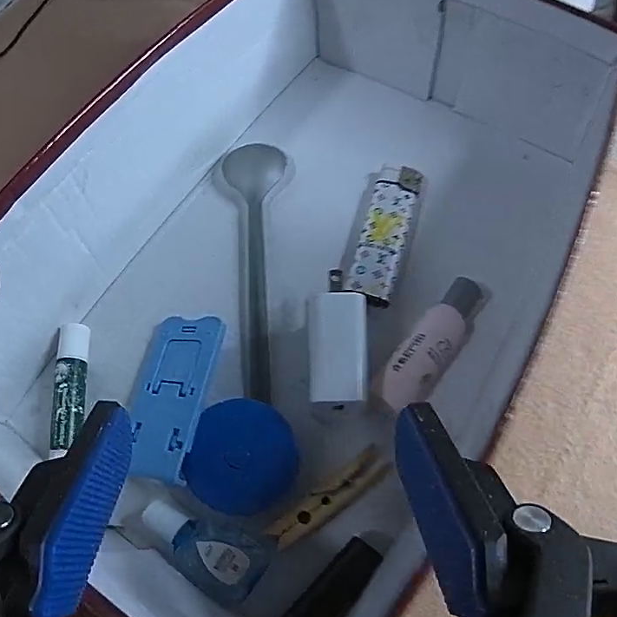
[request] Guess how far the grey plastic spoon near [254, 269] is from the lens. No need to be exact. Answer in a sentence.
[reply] The distance between the lens and the grey plastic spoon near [254, 269] is 27 centimetres.
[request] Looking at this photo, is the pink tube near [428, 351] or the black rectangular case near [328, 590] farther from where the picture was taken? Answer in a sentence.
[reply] As for the pink tube near [428, 351] and the black rectangular case near [328, 590], the farther away is the pink tube.
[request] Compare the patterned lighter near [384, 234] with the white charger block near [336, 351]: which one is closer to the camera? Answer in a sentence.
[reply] Checking the patterned lighter near [384, 234] against the white charger block near [336, 351], the one with less depth is the white charger block.
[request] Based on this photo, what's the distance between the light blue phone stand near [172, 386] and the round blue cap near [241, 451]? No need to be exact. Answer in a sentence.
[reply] Taking depth into account, the light blue phone stand near [172, 386] and the round blue cap near [241, 451] are 4 centimetres apart.
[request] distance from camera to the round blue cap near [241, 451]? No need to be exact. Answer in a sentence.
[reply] Looking through the camera, the round blue cap near [241, 451] is about 21 centimetres away.
